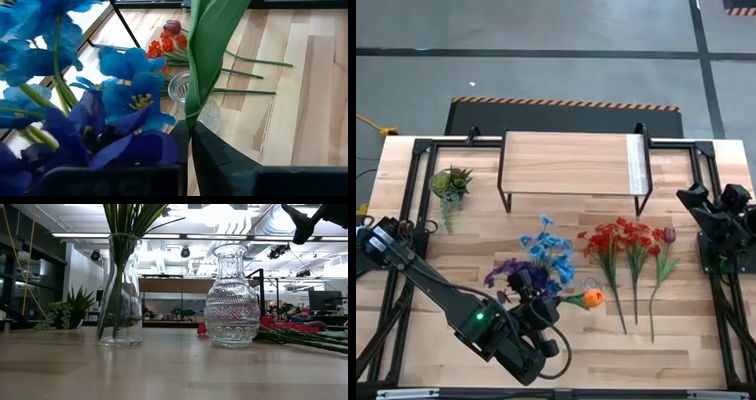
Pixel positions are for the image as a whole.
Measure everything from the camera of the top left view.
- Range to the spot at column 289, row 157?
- Somewhere near 26.7 cm.
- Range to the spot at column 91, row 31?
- Somewhere near 35.5 cm.
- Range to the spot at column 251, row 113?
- Somewhere near 31.8 cm.
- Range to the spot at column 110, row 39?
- Somewhere near 56.1 cm.
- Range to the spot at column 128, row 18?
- Somewhere near 60.0 cm.
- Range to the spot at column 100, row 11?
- Somewhere near 36.7 cm.
